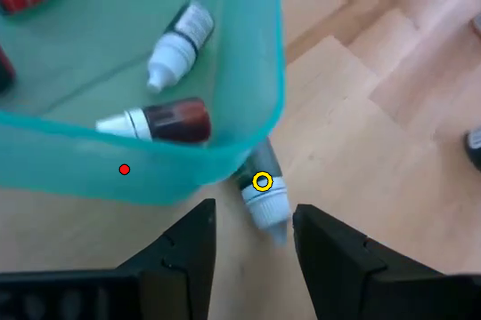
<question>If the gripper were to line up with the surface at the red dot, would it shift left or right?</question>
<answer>Left.</answer>
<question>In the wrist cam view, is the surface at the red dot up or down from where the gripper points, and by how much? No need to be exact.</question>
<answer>1 in up.</answer>
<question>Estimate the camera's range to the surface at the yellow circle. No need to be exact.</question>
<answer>~4 in.</answer>
